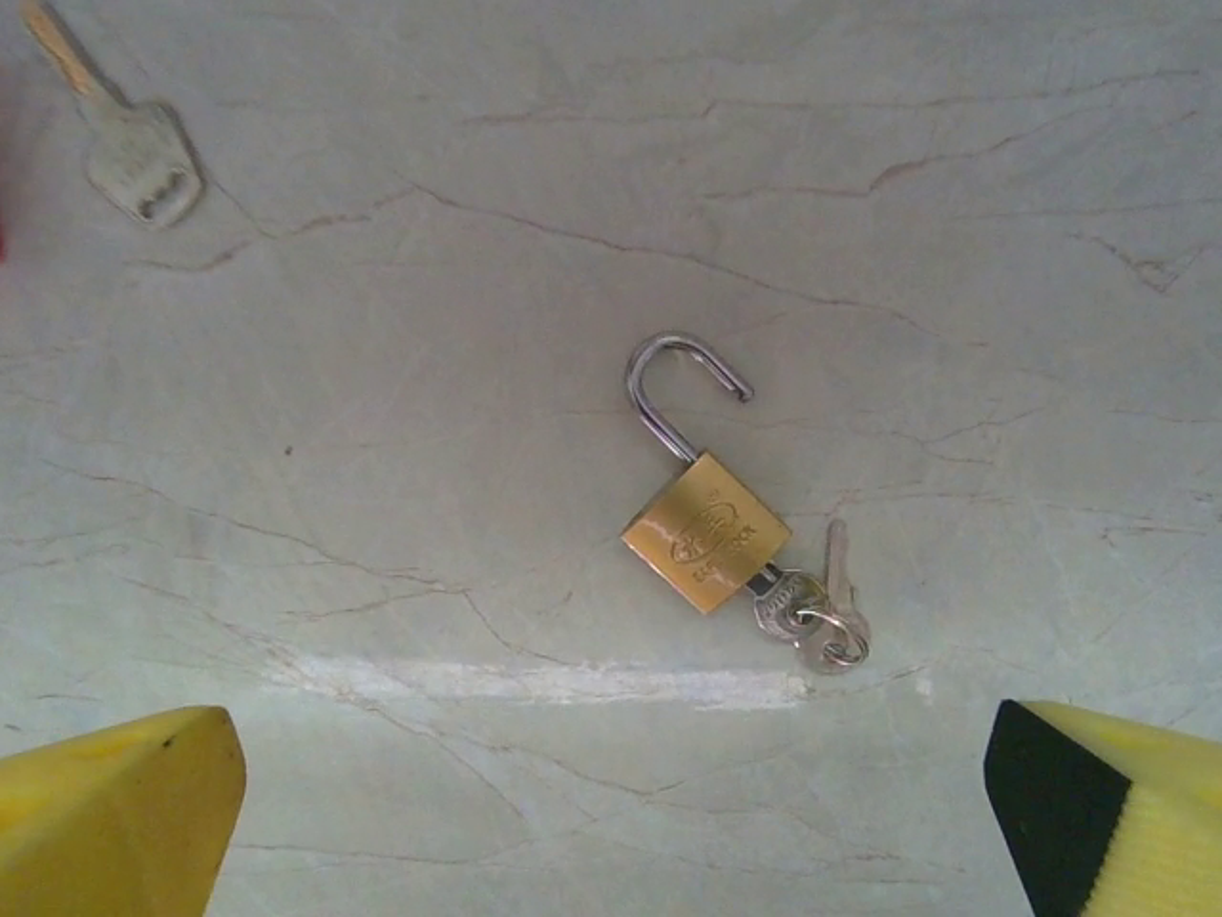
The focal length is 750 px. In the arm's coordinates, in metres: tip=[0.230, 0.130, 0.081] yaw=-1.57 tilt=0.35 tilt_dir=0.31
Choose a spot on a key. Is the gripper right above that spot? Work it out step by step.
Key: at (787, 606)
Going straight down, the gripper lands at: (647, 581)
Error right in the image ≈ 0.029 m
Error up in the image ≈ -0.004 m
Image right, in the arm's axes = (cos(yaw), sin(yaw)) = (cos(-1.57), sin(-1.57)) = (0.001, -1.000)
Image up, in the arm's axes = (-sin(yaw), cos(yaw)) = (1.000, 0.001)
Move = error right × image right + error up × image up = 0.029 × (0.001, -1.000) + (-0.004) × (1.000, 0.001) = (-0.004, -0.029) m
Goal = tip + move = (0.230, 0.130) + (-0.004, -0.029) = (0.226, 0.101) m
Length of the move = √((-0.004)² + (-0.029)²) = 0.029 m
Lined up (within 0.02 m)? 0.029 ≥ 0.02, so no
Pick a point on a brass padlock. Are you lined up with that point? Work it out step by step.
Brass padlock: at (703, 532)
Going straight down, the gripper lands at: (647, 581)
Error right in the image ≈ 0.012 m
Error up in the image ≈ 0.014 m
Image right, in the arm's axes = (cos(yaw), sin(yaw)) = (cos(-1.57), sin(-1.57)) = (0.001, -1.000)
Image up, in the arm's axes = (-sin(yaw), cos(yaw)) = (1.000, 0.001)
Move = error right × image right + error up × image up = 0.012 × (0.001, -1.000) + 0.014 × (1.000, 0.001) = (0.014, -0.012) m
Goal = tip + move = (0.230, 0.130) + (0.014, -0.012) = (0.244, 0.118) m
Length of the move = √(0.014² + (-0.012)²) = 0.018 m
Lined up (within 0.02 m)? 0.018 < 0.02, so yes
